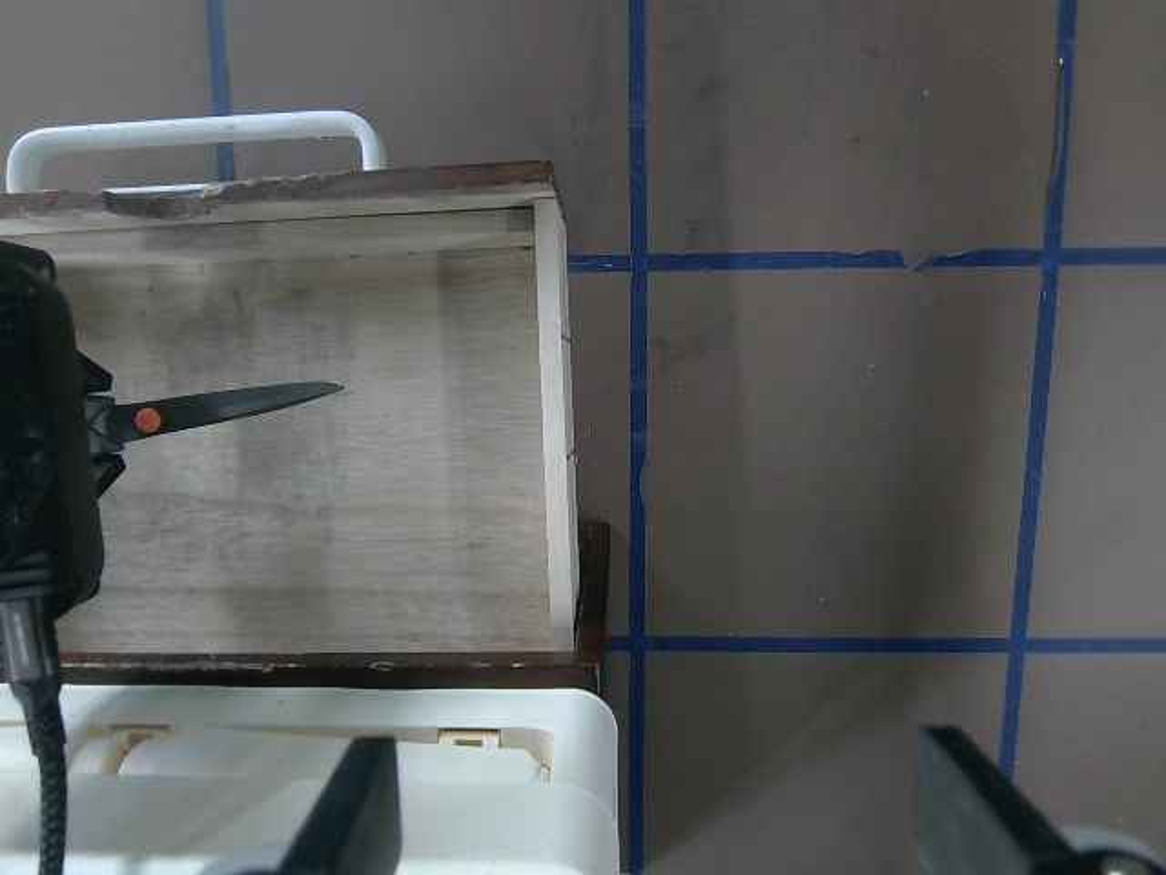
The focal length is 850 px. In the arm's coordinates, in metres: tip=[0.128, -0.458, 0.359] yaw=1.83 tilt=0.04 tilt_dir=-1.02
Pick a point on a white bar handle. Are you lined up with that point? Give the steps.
White bar handle: pixel (42, 144)
Spot straight below the gripper: (635, 466)
Gap right in the picture ≈ -0.256 m
Gap up in the picture ≈ 0.166 m
Picture right, in the arm's axes = (cos(yaw), sin(yaw)) = (cos(1.83), sin(1.83)) = (-0.256, 0.967)
Picture up, in the arm's axes = (-sin(yaw), cos(yaw)) = (-0.967, -0.256)
Move = gap right · picture right + gap up · picture up = -0.256 · (-0.256, 0.967) + 0.166 · (-0.967, -0.256) = (-0.095, -0.290) m
New position = tip + move = (0.128, -0.458) + (-0.095, -0.290) = (0.033, -0.748) m
Length of the move = √((-0.095)² + (-0.290)²) = 0.305 m
Lined up (within 0.02 m)? 0.305 ≥ 0.02, so no
